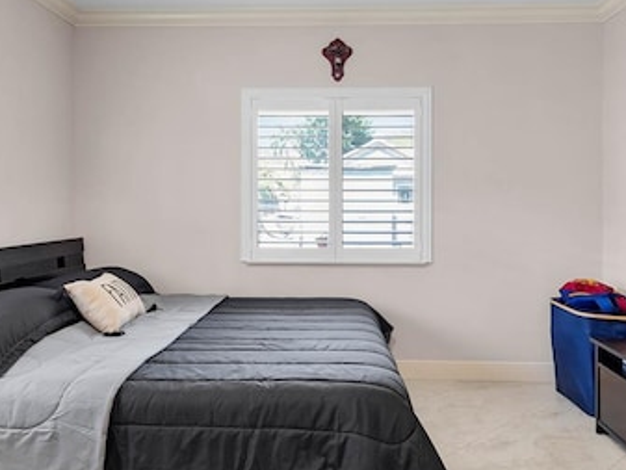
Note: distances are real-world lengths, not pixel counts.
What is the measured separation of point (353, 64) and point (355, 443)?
9.27 ft

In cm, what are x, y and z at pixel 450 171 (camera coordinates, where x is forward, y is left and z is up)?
(411, -100, 47)

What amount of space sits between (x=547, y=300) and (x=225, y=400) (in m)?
2.84

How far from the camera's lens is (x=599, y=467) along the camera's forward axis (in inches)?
115

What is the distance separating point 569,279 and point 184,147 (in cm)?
295

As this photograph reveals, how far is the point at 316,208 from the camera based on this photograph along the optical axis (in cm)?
417

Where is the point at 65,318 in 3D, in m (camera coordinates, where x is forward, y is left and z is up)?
(2.91, 1.25, -0.41)

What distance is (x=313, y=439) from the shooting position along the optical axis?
2097 millimetres

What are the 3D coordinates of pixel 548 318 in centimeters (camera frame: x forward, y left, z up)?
(413, -169, -59)

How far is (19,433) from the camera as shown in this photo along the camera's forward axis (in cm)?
210

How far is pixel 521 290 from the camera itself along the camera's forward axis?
4.15 metres

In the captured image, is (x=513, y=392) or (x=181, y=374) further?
(x=513, y=392)

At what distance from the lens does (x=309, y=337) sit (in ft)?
9.51

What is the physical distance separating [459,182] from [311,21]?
1.60 m

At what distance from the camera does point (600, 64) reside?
402 cm

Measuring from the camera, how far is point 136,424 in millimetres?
2119

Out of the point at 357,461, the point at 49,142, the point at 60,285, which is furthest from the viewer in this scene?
the point at 49,142

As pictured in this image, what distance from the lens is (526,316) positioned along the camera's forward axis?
13.6ft

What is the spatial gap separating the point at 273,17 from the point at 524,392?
124 inches

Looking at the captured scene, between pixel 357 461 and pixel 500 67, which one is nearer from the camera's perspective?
pixel 357 461

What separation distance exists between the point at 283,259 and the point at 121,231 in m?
1.22

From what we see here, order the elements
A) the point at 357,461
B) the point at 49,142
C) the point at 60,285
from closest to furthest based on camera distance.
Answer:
the point at 357,461 → the point at 60,285 → the point at 49,142

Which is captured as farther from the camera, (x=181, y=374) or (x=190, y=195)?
(x=190, y=195)
